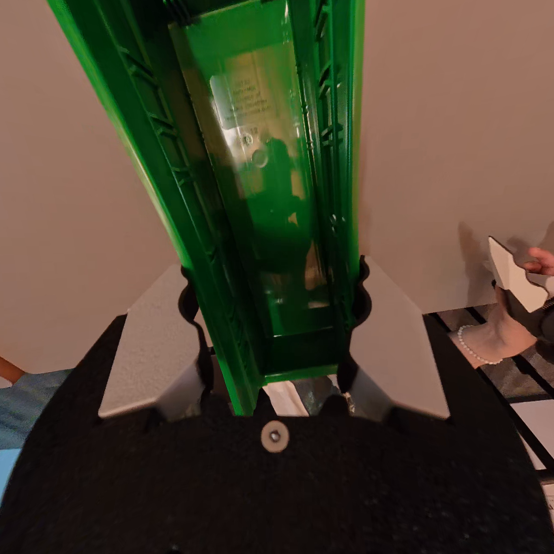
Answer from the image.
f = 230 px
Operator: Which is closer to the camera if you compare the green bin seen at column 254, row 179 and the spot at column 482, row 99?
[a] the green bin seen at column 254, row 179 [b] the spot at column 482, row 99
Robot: a
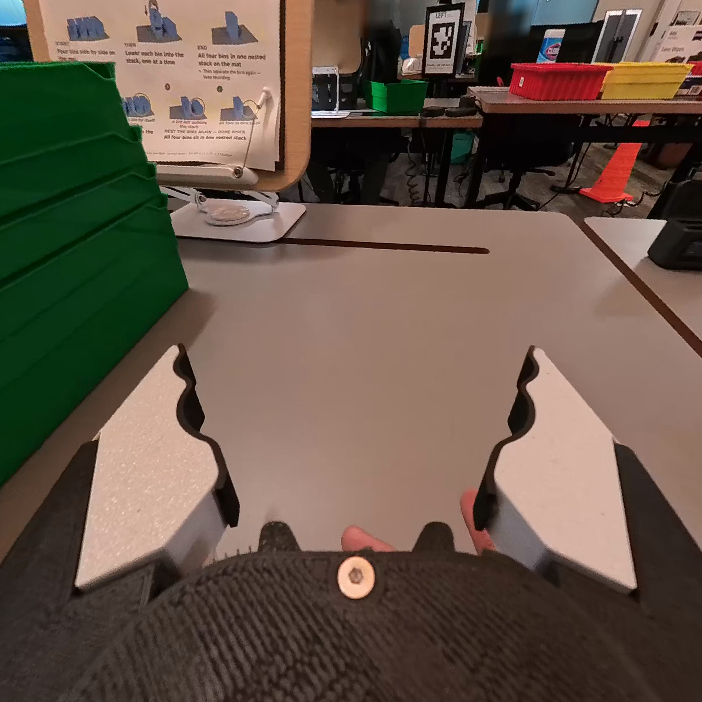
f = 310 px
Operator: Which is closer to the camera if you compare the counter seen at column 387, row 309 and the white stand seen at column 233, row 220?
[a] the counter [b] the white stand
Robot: a
